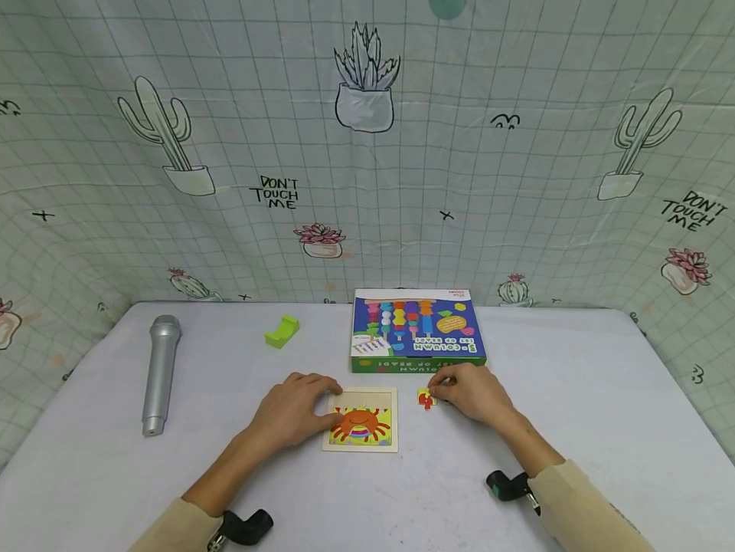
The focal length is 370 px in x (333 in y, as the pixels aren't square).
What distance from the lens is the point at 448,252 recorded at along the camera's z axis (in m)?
0.644

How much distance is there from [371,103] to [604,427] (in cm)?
60.5

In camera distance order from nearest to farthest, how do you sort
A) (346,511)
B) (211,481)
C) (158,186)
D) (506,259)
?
(211,481) < (346,511) < (158,186) < (506,259)

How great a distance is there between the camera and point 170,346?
2.115 feet

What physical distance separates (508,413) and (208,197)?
0.530 metres

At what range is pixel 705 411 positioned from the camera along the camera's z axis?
556 mm

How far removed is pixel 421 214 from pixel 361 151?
14.6 centimetres

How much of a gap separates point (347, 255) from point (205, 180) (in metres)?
0.252

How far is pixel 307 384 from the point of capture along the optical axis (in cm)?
54.1

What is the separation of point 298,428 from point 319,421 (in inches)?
1.69

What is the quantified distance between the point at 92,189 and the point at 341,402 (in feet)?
1.640

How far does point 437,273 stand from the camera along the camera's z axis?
0.686 m

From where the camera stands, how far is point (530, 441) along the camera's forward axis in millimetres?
443

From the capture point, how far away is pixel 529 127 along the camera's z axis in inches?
18.05

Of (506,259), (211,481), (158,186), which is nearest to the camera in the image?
(211,481)

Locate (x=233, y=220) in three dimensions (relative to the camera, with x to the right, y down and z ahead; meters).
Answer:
(-0.207, -0.095, 0.587)

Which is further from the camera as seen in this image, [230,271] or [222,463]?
[230,271]

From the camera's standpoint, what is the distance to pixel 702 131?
1.476ft

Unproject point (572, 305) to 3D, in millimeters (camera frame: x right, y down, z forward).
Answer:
(417, 66, 747)

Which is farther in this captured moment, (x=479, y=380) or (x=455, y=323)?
(x=455, y=323)

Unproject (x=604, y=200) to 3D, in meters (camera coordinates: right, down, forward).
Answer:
(0.354, -0.126, 0.548)

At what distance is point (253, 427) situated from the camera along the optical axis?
1.551 ft
